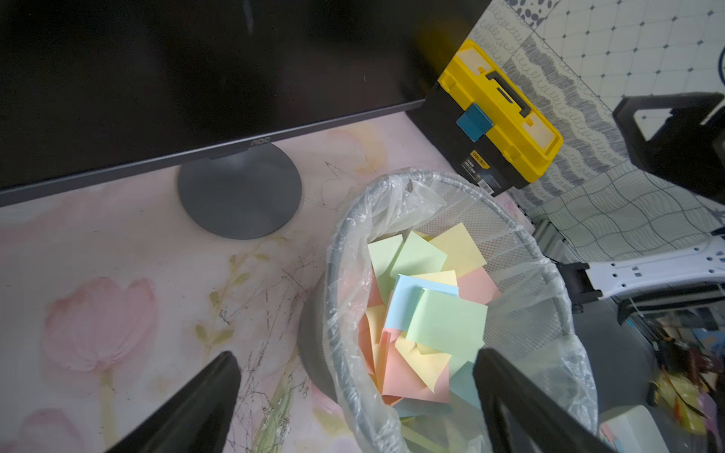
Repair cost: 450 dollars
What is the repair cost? The repair cost is 450 dollars.
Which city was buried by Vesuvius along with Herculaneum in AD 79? Pompeii was buried by the eruption of Vesuvius in AD 79.
Seen from the camera, which is farther off, the spot at pixel (135, 54) or the spot at pixel (72, 316)? The spot at pixel (72, 316) is more distant.
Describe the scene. A bin lined with a clear plastic bag stands on a floral-patterned surface, with pastel paper squares inside it. Behind it are a dark screen on a round base and a yellow and black toolbox. A white and black robot arm is visible on the right.
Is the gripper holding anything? No, the gripper doesn't appear to be holding anything.
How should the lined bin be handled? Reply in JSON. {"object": "lined bin", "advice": "Grip the rim gently and keep it upright so the papers stay inside and the plastic liner doesn't tear."}
